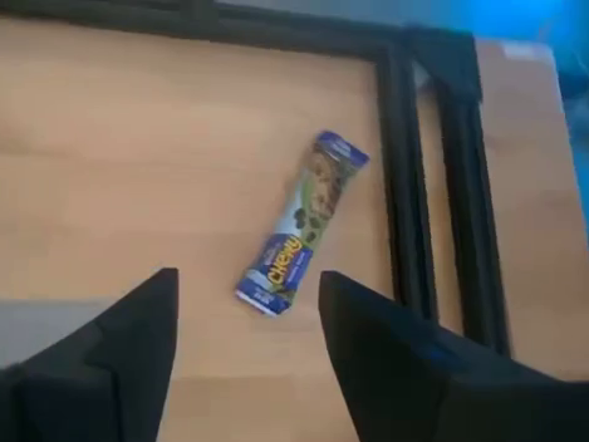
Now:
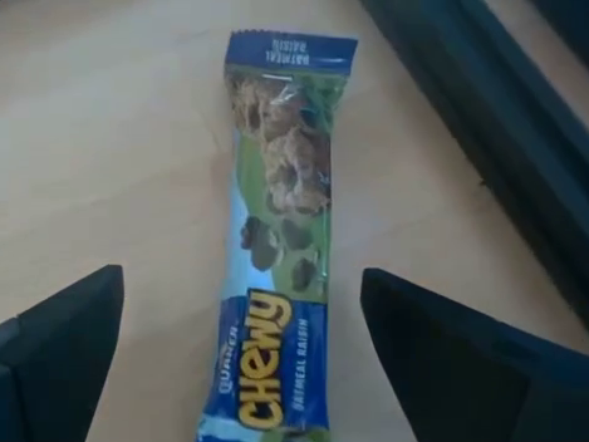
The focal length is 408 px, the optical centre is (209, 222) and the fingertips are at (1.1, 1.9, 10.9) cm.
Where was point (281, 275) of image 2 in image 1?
[303, 233]
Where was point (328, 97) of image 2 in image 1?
[348, 176]
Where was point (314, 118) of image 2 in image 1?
[340, 181]
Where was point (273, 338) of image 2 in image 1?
[291, 254]
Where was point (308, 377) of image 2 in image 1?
[297, 272]
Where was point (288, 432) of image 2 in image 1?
[280, 289]
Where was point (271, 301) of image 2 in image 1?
[296, 241]
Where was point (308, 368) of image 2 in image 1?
[298, 269]
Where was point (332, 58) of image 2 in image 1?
[357, 159]
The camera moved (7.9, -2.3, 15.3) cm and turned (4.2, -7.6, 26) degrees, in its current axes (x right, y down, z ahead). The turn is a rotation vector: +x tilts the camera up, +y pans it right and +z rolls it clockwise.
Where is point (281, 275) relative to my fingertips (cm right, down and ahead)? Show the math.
Same point in image 1: (303, 233)
Lens distortion: small
With the camera's turn undone = (303, 233) rotated by (-4.2, 7.6, -26) degrees = (362, 206)
Shift in x = 362 - 281 = 81 px
Pixels from centre = 362 - 209 = 153 px
Depth = (focal length × move right - pixels from centre × move ahead) / shift = (408 × 7.9 - 153 × 15.3) / 81 = (3223.2 - 2340.9) / 81 = 882.3 / 81 = 10.9 cm
Right of the camera = (x - centre x) × depth / focal length = (281 - 209) × 10.9 / 408 = 1.9 cm
Down from the camera = (y - centre y) × depth / focal length = (275 - 222) × 10.9 / 408 = 1.4 cm
From the fingertips = (right, down, depth) - fingertips = (1.9, 1.4, 10.9) - (1.1, 1.9, 10.9) = (0.8, -0.5, 0.0) cm
Between the fingers? yes
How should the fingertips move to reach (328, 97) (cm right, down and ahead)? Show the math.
Same point in image 1: (348, 176)
Lens distortion: small
With the camera's turn undone = (348, 176) rotated by (-4.2, 7.6, -26) degrees = (378, 133)
Shift in x = 378 - 328 = 50 px
Pixels from centre = 378 - 209 = 169 px
Depth = (focal length × move right - pixels from centre × move ahead) / shift = (408 × 7.9 - 169 × 15.3) / 50 = (3223.2 - 2585.7) / 50 = 637.5 / 50 = 12.8 cm
Right of the camera = (x - centre x) × depth / focal length = (328 - 209) × 12.8 / 408 = 3.7 cm
Down from the camera = (y - centre y) × depth / focal length = (97 - 222) × 12.8 / 408 = -3.9 cm
From the fingertips = (right, down, depth) - fingertips = (3.7, -3.9, 12.8) - (1.1, 1.9, 10.9) = (2.6, -5.8, 1.9) cm
Between the fingers? no
